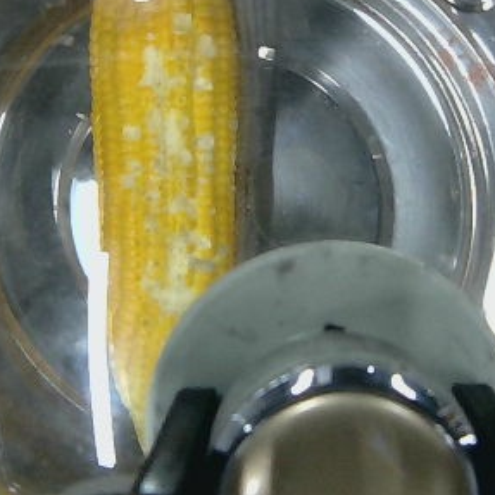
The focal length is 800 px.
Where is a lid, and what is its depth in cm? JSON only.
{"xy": [221, 38], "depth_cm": 25.9}
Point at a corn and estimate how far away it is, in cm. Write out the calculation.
Location: (162, 52)
Edge pixels: (100, 204), (233, 204)
Apparent span = 233 - 100 = 133 px
Physical span ~ 4.5 cm
Depth = focal length * physical span / apparent span = 800 * 4.5 / 133 = 27.1 cm
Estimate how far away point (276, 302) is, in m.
0.148
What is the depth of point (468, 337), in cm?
14.9
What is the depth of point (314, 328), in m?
0.145
